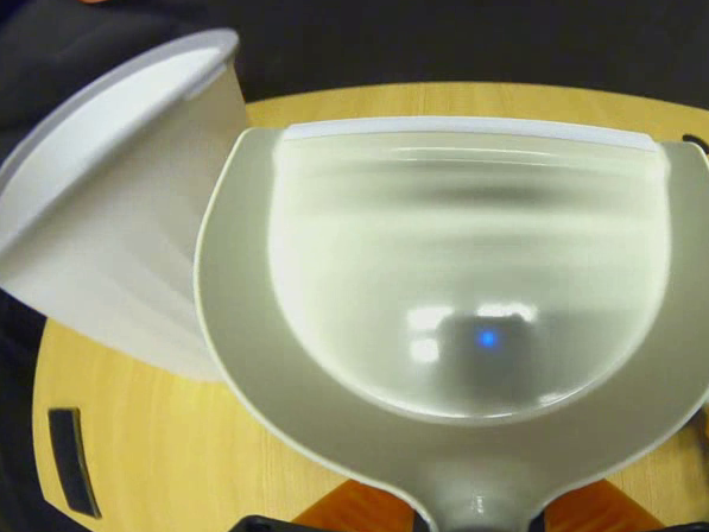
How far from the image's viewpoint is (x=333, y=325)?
6.09 inches

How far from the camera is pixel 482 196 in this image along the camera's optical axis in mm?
147

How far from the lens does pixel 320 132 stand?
160 millimetres

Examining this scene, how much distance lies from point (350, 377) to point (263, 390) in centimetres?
4.1

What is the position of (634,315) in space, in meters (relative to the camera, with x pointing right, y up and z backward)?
(0.112, -0.022, -0.121)

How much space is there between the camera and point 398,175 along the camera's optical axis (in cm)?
15.5

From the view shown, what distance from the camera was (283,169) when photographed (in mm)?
168

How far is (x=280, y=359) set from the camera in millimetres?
138

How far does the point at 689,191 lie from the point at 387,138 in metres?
0.13

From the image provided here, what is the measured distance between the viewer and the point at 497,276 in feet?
0.47

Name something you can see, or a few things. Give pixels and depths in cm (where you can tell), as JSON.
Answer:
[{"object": "dustpan", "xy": [469, 270], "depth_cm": 14.6}, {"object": "white ribbed garbage bin", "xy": [106, 210]}]

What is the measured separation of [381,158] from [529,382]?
120 mm

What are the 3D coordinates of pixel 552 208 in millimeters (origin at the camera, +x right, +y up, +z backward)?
(80, 28, -139)

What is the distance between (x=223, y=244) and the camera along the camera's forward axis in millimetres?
144

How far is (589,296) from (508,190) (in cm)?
6.0
